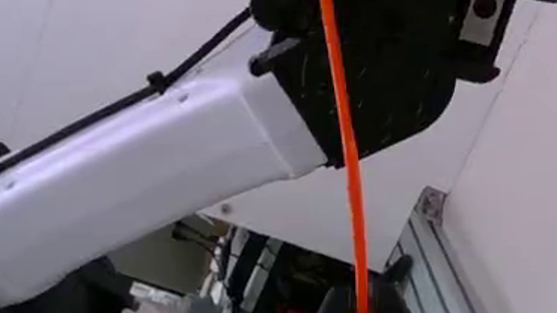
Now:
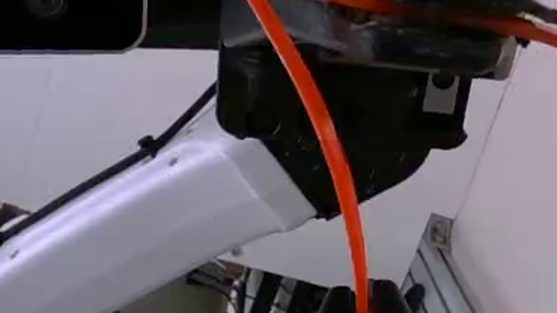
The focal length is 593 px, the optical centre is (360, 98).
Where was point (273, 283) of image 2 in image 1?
[258, 243]
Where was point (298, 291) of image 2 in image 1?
[283, 252]
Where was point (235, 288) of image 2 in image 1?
[220, 245]
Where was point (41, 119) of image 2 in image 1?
[36, 61]
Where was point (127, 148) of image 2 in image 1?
[123, 97]
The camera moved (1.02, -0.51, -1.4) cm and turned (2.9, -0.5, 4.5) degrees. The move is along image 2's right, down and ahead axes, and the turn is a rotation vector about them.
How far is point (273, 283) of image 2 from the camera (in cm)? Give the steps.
Same point in image 1: (258, 243)
Lens distortion: small
Corrected for the turn = (258, 243) rotated by (-2.9, 0.5, -4.5) degrees = (275, 282)
Parallax in x = 275 - 273 = 2 px, too small to triangulate
Depth ≈ 172.5 cm
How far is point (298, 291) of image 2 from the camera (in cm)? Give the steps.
Same point in image 1: (283, 252)
Lens distortion: small
Corrected for the turn = (283, 252) rotated by (-2.9, 0.5, -4.5) degrees = (301, 290)
Parallax in x = 301 - 298 = 3 px, too small to triangulate
Depth ≈ 168.8 cm
